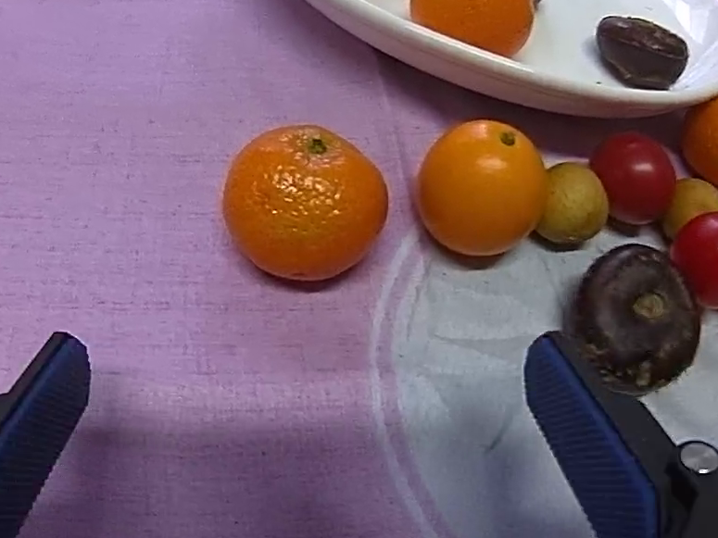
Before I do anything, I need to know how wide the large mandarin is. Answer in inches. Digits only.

1.6

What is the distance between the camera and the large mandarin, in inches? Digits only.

5.4

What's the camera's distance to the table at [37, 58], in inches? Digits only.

7.8

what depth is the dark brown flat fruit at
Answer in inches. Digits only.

5.2

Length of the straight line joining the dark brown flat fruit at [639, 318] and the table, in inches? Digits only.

8.7

